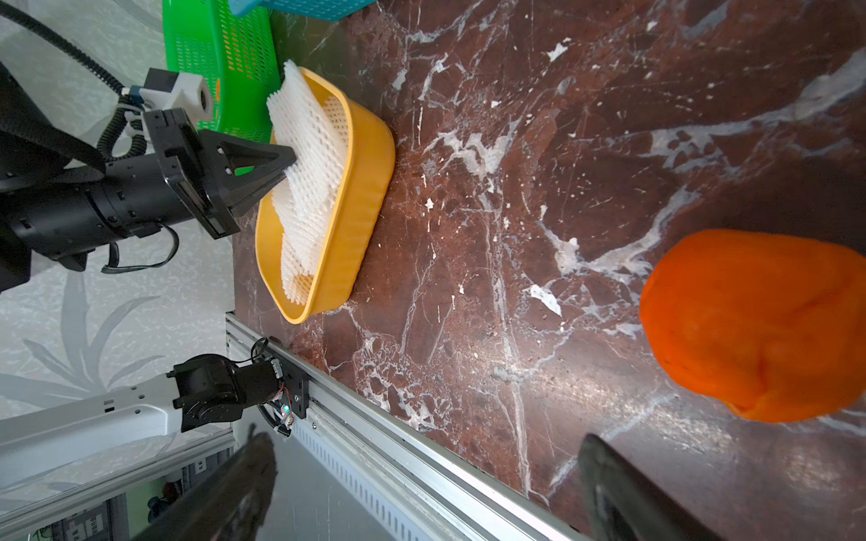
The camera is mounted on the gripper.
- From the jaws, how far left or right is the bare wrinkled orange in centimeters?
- Right 11.7 cm
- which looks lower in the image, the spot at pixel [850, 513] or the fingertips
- The spot at pixel [850, 513]
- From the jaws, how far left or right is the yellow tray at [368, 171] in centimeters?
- Left 5.4 cm
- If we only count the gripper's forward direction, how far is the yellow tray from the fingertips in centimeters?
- 23.0 cm
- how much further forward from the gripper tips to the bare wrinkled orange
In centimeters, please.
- 3.1 cm
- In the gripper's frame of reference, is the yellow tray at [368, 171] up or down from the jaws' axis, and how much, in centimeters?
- Up 3.9 cm
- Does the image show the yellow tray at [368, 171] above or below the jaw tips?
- Above
